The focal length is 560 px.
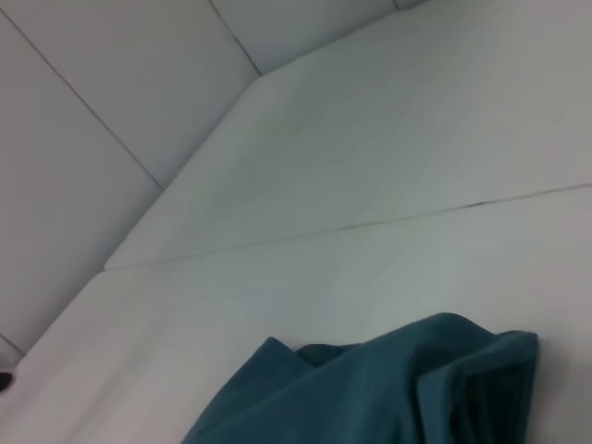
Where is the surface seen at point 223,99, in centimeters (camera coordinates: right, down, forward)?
(-17.3, -27.9, 125.0)

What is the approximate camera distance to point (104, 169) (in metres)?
1.046

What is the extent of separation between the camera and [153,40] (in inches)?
44.58

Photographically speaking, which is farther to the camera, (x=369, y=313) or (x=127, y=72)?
(x=127, y=72)

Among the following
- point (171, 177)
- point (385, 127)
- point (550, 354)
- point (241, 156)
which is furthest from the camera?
point (171, 177)

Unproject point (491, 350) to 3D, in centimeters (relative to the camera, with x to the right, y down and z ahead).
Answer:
(11.2, 7.4, 33.3)

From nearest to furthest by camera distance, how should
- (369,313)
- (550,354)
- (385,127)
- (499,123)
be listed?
(550,354), (369,313), (499,123), (385,127)

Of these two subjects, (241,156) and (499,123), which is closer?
(499,123)

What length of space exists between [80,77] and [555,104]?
2.679ft

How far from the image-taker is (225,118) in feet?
4.059

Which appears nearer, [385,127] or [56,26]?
[385,127]

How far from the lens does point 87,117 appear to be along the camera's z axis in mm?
1027

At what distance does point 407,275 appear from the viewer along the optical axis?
18.82 inches

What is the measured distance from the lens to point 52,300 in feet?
3.176

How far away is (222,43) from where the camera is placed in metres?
1.254

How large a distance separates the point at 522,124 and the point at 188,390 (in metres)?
0.414

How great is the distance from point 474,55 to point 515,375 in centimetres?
49.7

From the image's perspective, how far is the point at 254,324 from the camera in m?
0.562

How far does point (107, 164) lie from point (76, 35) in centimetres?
23.5

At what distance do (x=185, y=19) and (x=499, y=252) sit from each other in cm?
96.7

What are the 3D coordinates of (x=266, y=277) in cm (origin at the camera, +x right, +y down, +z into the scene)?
(-3.8, 5.9, 61.8)

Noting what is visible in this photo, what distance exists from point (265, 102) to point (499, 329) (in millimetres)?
848

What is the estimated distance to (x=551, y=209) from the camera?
43.7 centimetres
